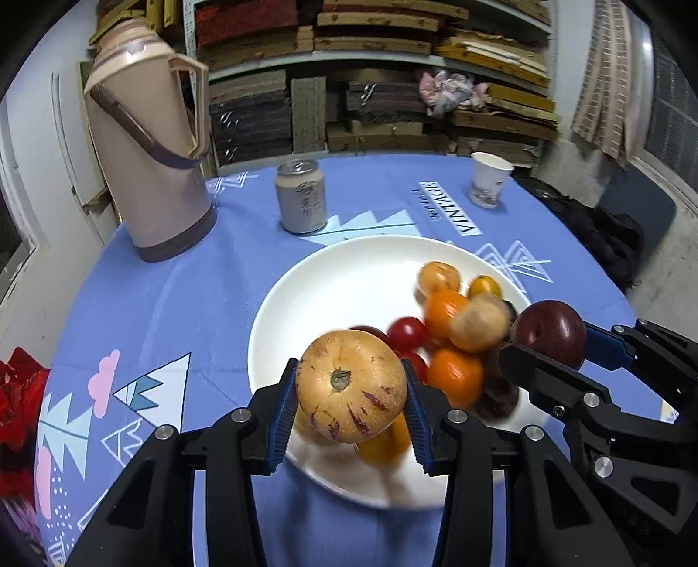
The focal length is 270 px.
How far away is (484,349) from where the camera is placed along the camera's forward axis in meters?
0.159

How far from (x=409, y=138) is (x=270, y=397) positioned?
1.374m

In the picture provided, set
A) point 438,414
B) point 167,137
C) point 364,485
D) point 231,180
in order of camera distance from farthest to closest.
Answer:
point 231,180
point 167,137
point 364,485
point 438,414

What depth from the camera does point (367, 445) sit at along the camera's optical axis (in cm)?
14.8

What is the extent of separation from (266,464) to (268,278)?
25.4 centimetres

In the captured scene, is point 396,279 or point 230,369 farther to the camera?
point 396,279

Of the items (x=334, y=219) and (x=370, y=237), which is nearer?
(x=370, y=237)

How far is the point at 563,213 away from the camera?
87.9 centimetres

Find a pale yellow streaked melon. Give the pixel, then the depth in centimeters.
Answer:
(351, 386), 9.2 centimeters

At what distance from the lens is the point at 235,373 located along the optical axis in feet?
0.714

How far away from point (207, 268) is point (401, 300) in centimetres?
24.6

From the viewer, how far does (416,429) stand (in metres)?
0.082

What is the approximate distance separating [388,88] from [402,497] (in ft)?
4.579

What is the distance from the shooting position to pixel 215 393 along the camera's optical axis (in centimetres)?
20.5

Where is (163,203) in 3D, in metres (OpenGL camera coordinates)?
(-0.257, 0.128, -0.287)

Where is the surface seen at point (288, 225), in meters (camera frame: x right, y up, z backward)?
(-0.084, 0.096, -0.347)

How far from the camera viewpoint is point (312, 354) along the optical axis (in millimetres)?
104

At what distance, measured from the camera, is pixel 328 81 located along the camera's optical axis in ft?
3.180
